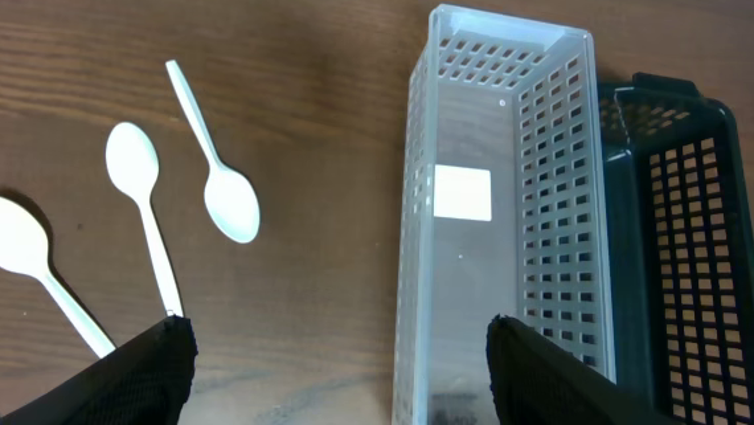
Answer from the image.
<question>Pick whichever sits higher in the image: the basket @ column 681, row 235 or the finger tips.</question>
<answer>the basket @ column 681, row 235</answer>
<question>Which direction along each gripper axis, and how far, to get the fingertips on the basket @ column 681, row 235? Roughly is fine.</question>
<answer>right by 11 inches / down by 5 inches / forward by 9 inches</answer>
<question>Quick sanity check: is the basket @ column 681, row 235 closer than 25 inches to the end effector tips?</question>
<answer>yep</answer>
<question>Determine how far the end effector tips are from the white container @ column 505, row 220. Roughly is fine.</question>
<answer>roughly 12 inches</answer>
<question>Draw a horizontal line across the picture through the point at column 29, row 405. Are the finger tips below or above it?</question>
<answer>above</answer>
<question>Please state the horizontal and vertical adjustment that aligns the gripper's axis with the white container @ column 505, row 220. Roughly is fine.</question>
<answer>right by 6 inches / down by 5 inches</answer>
